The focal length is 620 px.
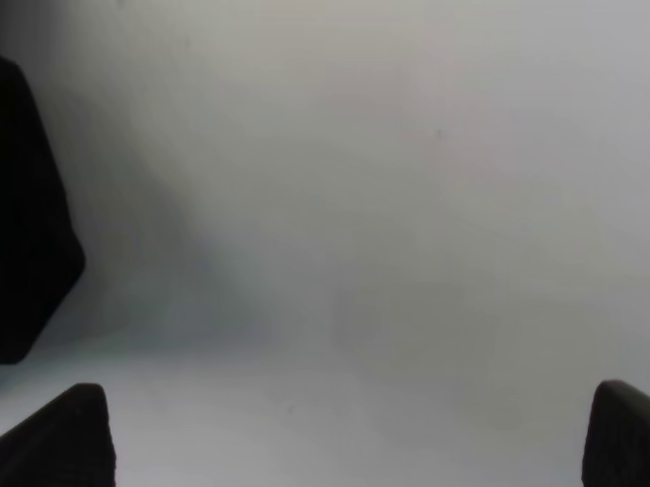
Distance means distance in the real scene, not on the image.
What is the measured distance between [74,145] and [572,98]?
0.17 m

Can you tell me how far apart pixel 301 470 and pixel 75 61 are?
16.2cm

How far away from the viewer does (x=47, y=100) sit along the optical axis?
21.2cm

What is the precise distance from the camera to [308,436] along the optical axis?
0.22 meters

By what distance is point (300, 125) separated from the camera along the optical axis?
0.21 metres

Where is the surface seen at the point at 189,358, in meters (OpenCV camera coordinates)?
(-0.049, 0.040, 0.222)

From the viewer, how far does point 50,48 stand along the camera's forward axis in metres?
0.21

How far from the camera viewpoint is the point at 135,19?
0.21 m

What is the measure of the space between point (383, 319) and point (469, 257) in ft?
0.12

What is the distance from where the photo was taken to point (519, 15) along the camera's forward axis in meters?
0.20

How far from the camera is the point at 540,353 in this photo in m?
0.21

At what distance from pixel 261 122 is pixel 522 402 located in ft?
0.43

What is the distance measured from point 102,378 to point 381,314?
0.10 metres

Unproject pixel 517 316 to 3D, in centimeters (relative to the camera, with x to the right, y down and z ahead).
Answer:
(6.4, 2.4, 21.0)

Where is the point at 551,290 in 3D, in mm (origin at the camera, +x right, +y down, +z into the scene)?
(75, 15, 207)

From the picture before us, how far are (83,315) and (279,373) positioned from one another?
73 mm

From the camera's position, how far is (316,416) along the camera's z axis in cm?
22.1

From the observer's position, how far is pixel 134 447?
0.751 ft
